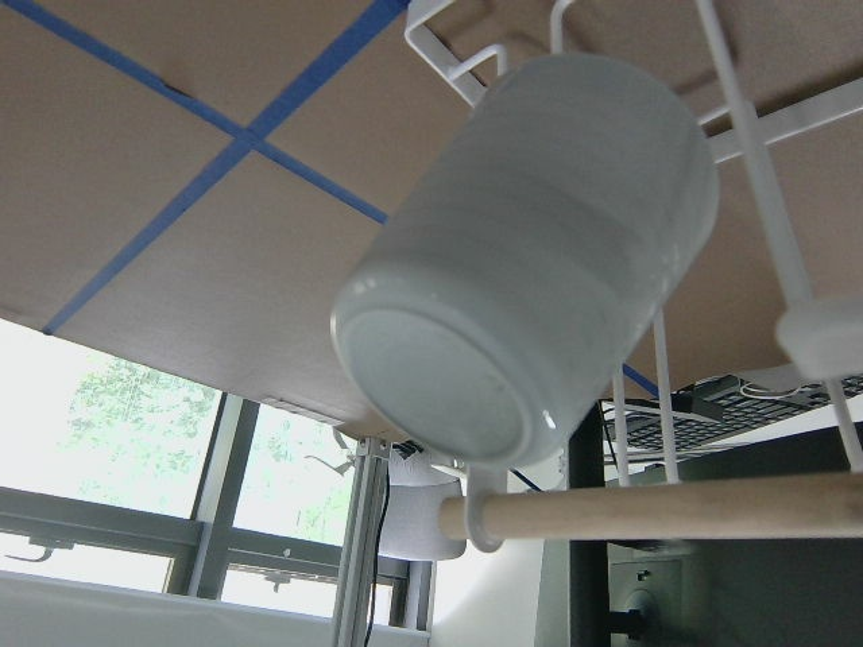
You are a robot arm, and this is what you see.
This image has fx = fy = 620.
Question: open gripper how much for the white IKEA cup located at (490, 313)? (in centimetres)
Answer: 5.8 centimetres

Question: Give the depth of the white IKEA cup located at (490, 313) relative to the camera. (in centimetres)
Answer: 10.9 centimetres

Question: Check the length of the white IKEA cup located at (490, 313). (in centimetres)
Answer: 10.0 centimetres

